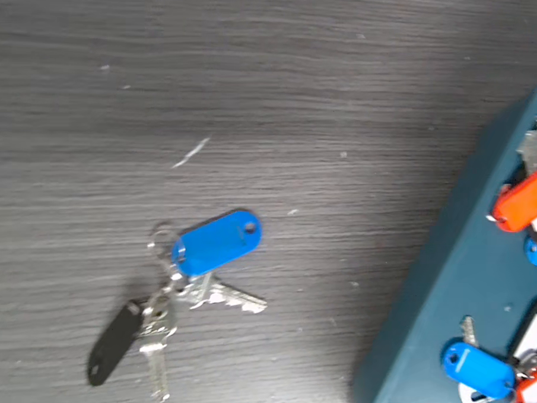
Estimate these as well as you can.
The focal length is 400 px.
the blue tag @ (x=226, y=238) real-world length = 50 mm
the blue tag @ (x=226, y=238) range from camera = 217 mm
